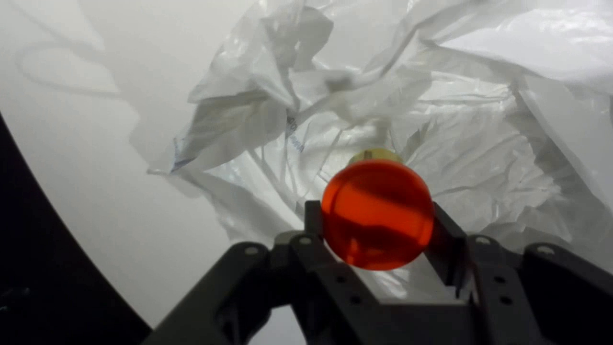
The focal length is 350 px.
Q: Before I pick it up, is the lid at (377, 206) wider than 0.06 m?
A: No
